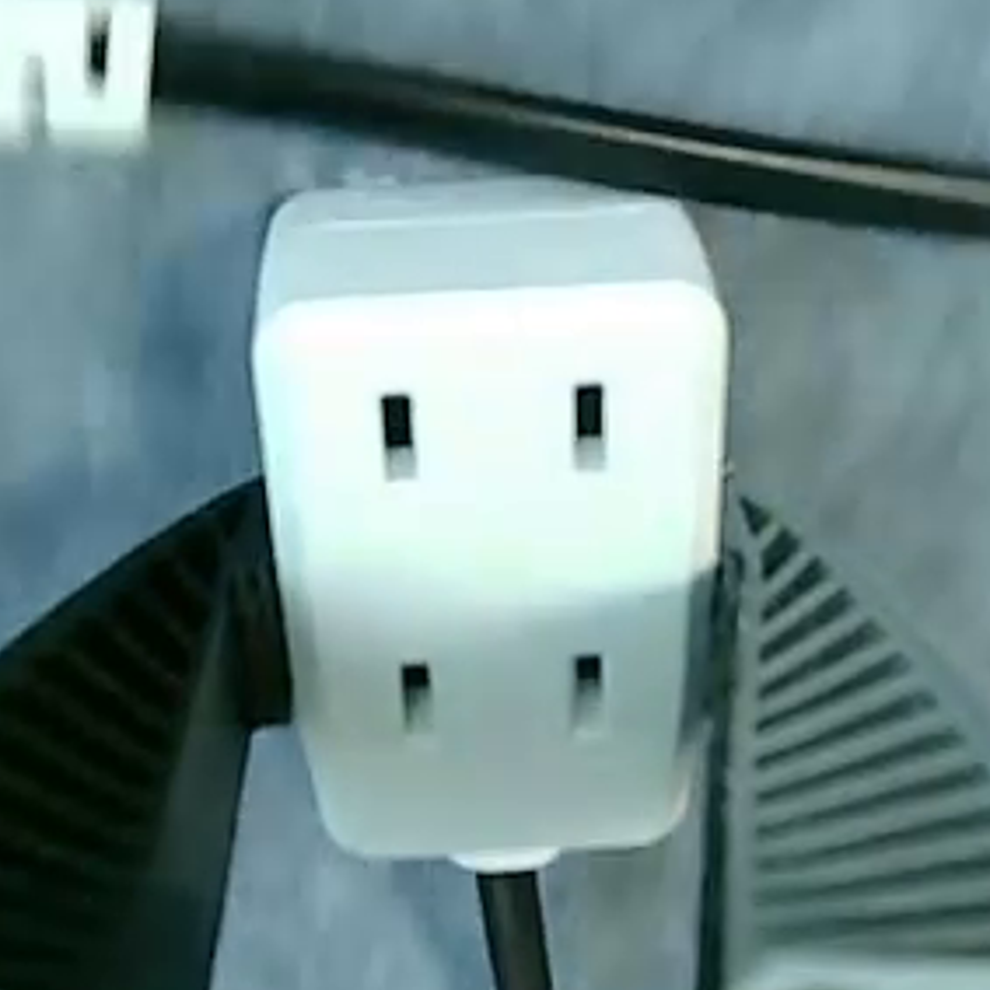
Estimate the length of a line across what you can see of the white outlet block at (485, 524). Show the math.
True span: about 3.3 cm
Opposite edges: (274, 524), (718, 524)
Span in the image = 718 - 274 = 444 px
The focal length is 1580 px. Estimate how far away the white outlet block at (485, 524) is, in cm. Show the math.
Depth = focal length * true span / span in the image = 1580 * 3.3 / 444 = 11.7 cm
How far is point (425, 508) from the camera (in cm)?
11.6
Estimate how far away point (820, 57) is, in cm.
12.3
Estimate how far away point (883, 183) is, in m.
0.126
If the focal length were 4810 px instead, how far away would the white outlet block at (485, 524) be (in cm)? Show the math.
Depth = focal length * true span / span in the image = 4810 * 3.3 / 444 = 35.8 cm
